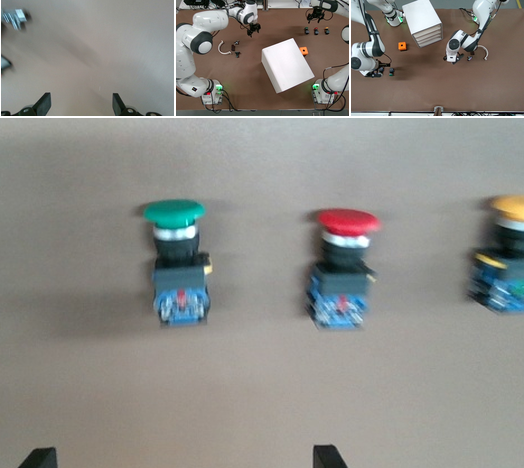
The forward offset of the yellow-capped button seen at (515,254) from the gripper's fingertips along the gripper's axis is 0.136 metres.
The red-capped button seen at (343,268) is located 0.172 metres from the end effector's fingertips.
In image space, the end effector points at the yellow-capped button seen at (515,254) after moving up.
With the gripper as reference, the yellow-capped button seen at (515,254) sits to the right.
